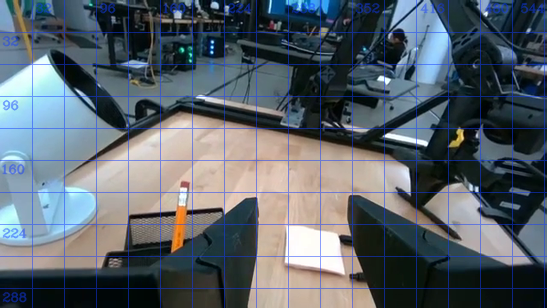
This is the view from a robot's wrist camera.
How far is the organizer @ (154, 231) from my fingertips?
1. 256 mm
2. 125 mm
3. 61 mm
1.
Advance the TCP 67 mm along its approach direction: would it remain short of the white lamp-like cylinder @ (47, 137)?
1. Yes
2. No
1.
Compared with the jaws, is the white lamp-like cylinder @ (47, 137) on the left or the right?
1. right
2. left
2.
